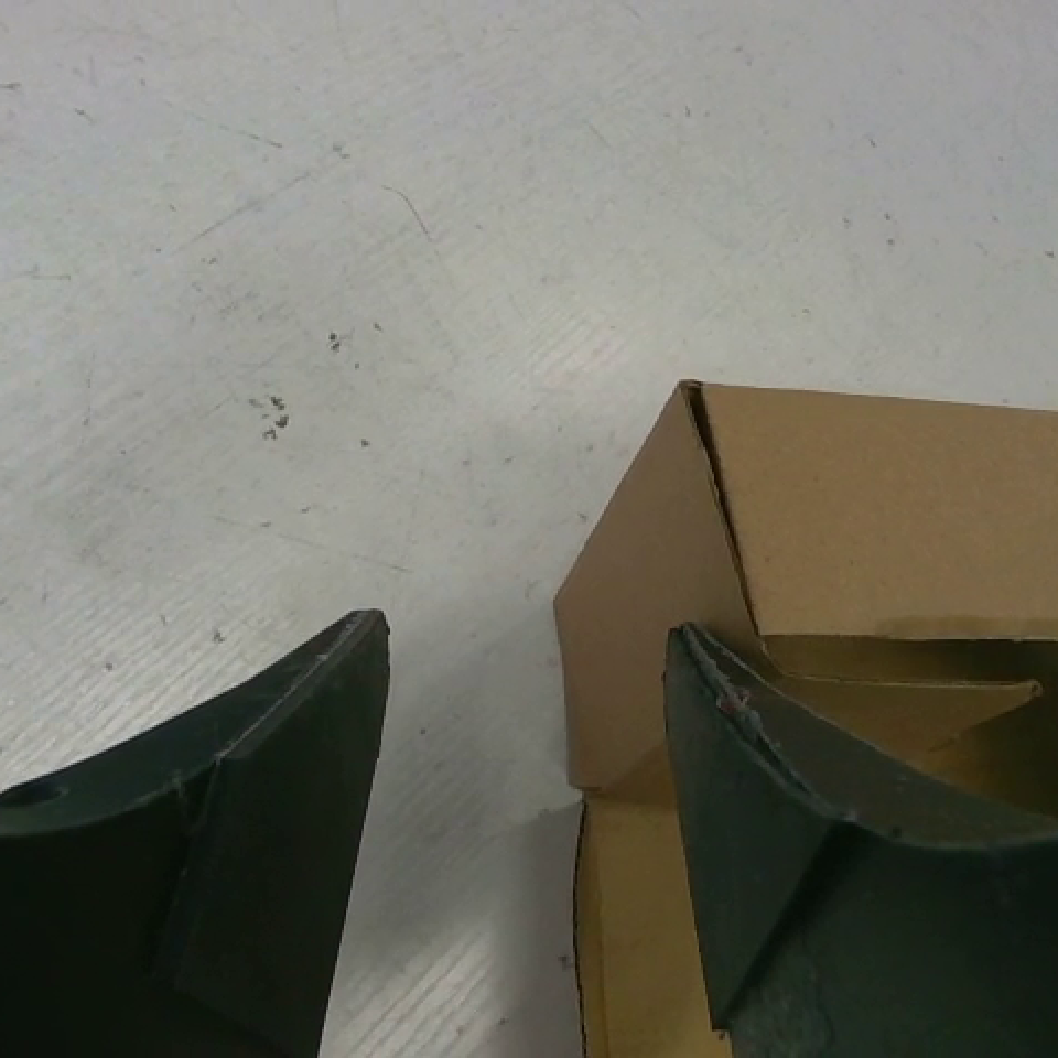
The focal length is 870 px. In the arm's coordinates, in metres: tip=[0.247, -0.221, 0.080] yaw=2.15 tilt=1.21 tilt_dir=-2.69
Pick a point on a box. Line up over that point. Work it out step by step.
Box: pixel (946, 574)
Going straight down, the gripper lands at: (449, 687)
Error right in the image ~ 0.062 m
Error up in the image ~ 0.009 m
Image right, in the arm's axes = (cos(yaw), sin(yaw)) = (cos(2.15), sin(2.15)) = (-0.547, 0.837)
Image up, in the arm's axes = (-sin(yaw), cos(yaw)) = (-0.837, -0.547)
Move = error right * image right + error up * image up = 0.062 * (-0.547, 0.837) + 0.009 * (-0.837, -0.547) = (-0.041, 0.047) m
Goal = tip + move = (0.247, -0.221) + (-0.041, 0.047) = (0.206, -0.174) m
Distance to move = sqrt((-0.041)**2 + 0.047**2) = 0.062 m
Lined up before the move (within 0.02 m)? 0.062 >= 0.02, so no
